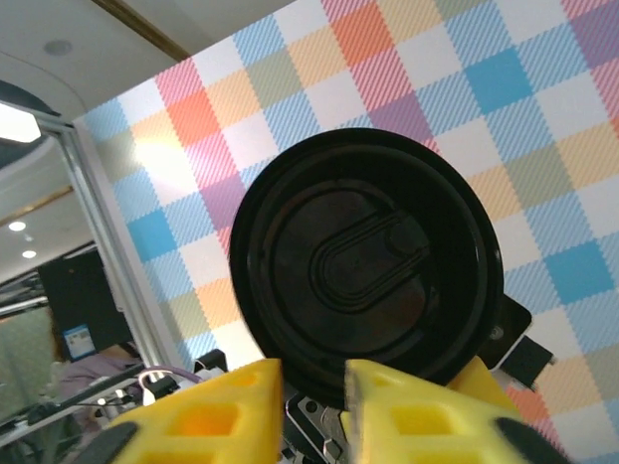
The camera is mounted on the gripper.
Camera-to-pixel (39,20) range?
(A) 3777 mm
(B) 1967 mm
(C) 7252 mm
B
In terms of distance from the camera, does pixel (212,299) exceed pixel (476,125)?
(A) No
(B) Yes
B
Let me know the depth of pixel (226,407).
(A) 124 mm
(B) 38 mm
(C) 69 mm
C
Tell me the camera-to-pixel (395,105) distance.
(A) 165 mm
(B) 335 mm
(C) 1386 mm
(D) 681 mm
D
